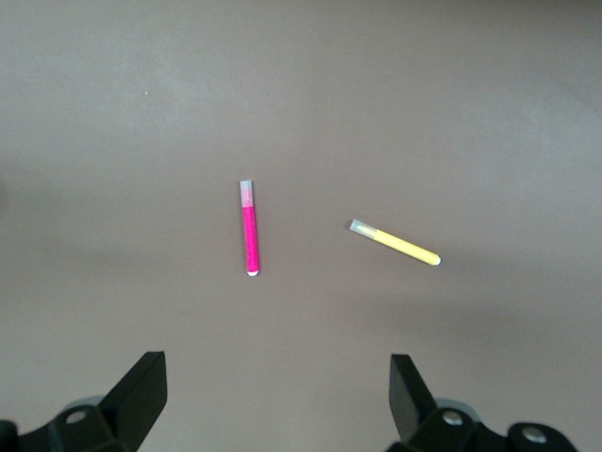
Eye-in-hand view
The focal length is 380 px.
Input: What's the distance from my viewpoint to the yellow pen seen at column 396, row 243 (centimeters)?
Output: Looks like 51.4 cm.
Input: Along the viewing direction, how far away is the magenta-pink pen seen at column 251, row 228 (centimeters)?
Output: It's roughly 51.6 cm from the lens.
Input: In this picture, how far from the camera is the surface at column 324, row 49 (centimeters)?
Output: The surface at column 324, row 49 sits about 48.0 cm away.
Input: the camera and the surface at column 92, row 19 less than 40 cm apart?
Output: No
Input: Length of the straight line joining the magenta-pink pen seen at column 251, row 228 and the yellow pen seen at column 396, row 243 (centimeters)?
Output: I get 19.6 cm.
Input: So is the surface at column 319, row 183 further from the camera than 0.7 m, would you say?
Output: No
